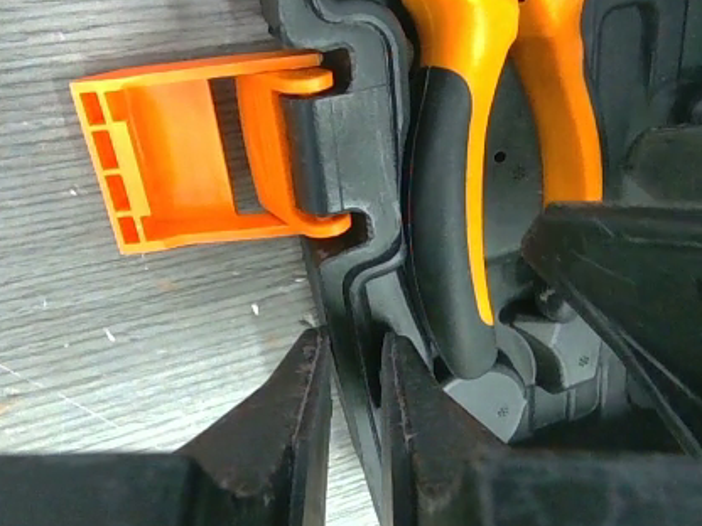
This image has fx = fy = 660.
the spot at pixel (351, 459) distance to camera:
196 mm
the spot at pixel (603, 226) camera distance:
114 mm
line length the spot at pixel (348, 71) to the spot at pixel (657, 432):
159 mm
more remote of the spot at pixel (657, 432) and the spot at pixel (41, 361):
the spot at pixel (657, 432)
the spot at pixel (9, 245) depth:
138 mm
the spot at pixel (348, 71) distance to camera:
118 mm
